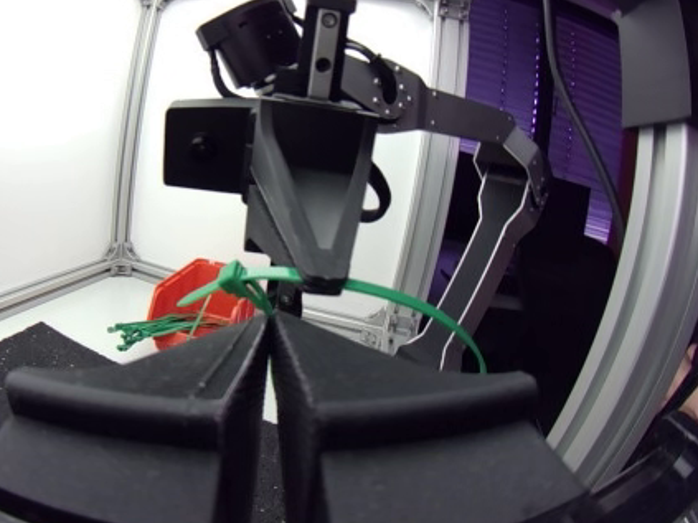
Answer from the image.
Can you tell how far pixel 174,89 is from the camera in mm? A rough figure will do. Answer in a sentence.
The distance between the camera and pixel 174,89 comes out to 755 mm.
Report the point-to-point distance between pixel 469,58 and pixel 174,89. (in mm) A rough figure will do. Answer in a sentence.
Pixel 174,89 lies at a distance from pixel 469,58 of about 2166 mm.
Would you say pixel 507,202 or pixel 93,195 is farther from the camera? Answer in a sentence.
Checking pixel 507,202 against pixel 93,195, the farther from the camera turns out to be pixel 93,195.
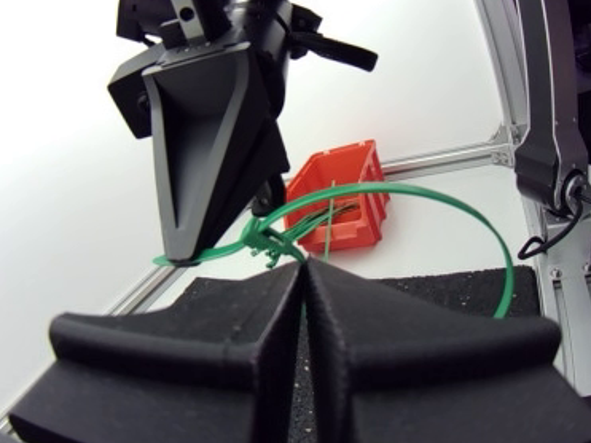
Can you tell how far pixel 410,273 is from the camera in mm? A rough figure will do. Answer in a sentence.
The distance between the camera and pixel 410,273 comes out to 499 mm.
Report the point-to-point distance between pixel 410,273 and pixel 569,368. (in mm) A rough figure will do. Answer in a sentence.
Pixel 569,368 lies at a distance from pixel 410,273 of about 274 mm.
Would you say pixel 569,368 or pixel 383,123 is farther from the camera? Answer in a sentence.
Checking pixel 569,368 against pixel 383,123, the farther from the camera turns out to be pixel 383,123.
